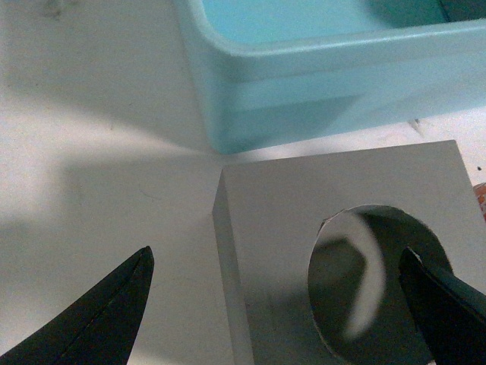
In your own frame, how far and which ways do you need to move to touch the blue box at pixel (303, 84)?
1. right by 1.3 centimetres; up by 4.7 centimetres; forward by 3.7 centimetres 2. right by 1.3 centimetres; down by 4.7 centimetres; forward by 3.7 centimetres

1. right by 1.3 centimetres; up by 4.7 centimetres; forward by 3.7 centimetres

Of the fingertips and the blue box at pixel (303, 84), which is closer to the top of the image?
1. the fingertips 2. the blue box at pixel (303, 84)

2. the blue box at pixel (303, 84)

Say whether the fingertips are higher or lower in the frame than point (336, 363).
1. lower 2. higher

2. higher

